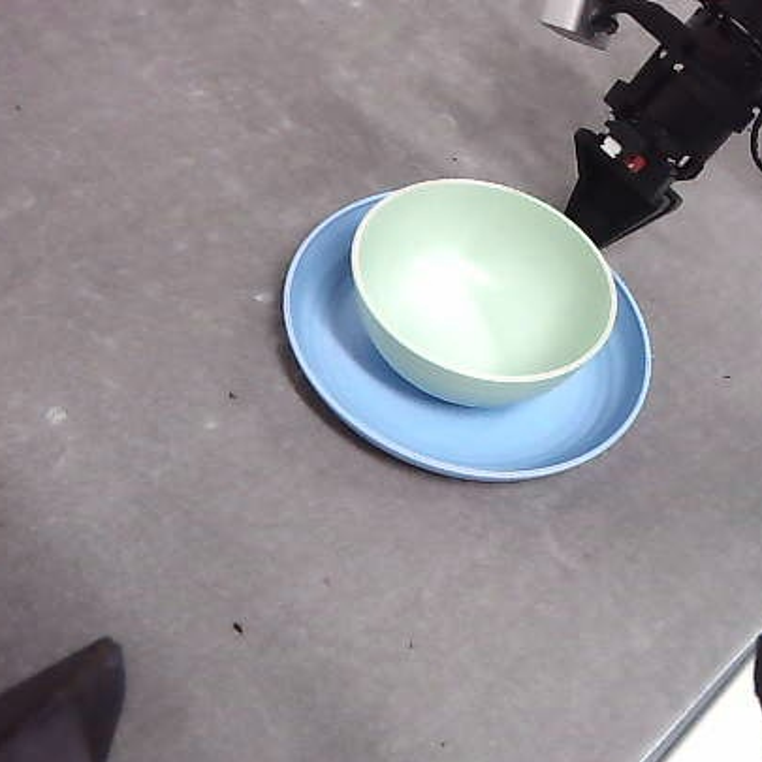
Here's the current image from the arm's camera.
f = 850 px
Is the bowl @ [484, 283] misaligned with the gripper's pointing axis by more than 5 cm? no
State which side of the image the plate @ [394, 399] should be moved toward to align with the gripper. right
To get the plate @ [394, 399] onto the bowl @ [484, 283], is the required image direction down or up? up
